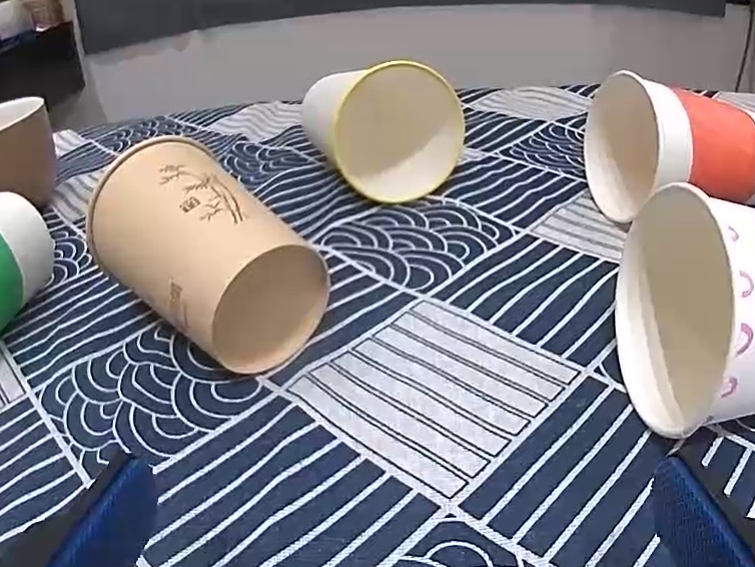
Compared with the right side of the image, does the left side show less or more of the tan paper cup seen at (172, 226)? more
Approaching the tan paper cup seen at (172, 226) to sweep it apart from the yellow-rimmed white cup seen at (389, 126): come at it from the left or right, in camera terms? right
